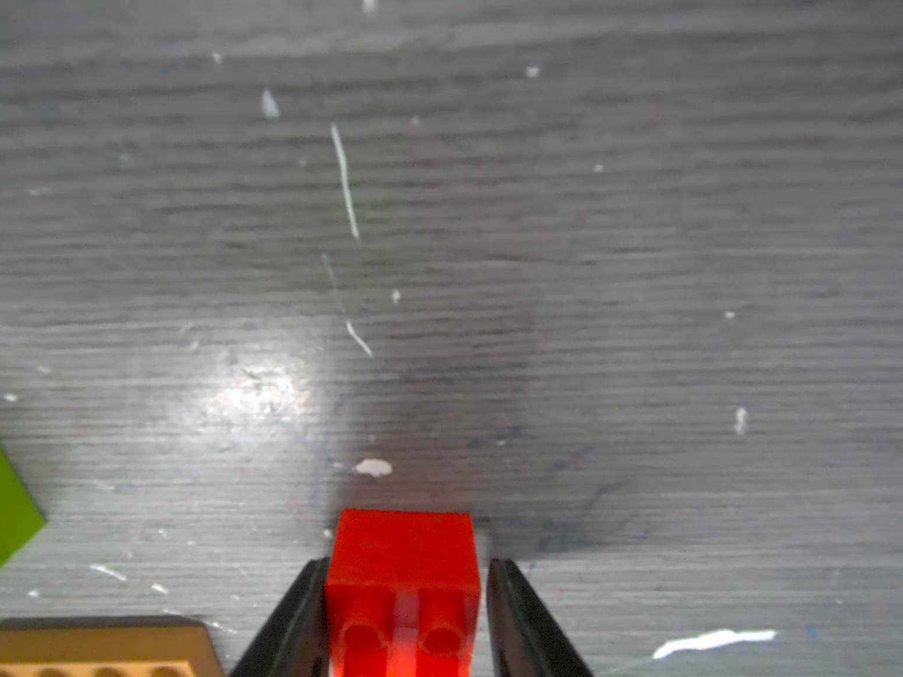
(1) Figure out if the end effector must move up or down in its own image frame to point at the brown lego brick at (x=77, y=664).
Solution: down
(2) Determine the left-right offset of the small red lego brick at (x=401, y=581) from the fingertips. [inches]
Solution: 0.2 to the left
(3) gripper to the brown lego brick at (x=77, y=664): go left or go right?
Solution: left
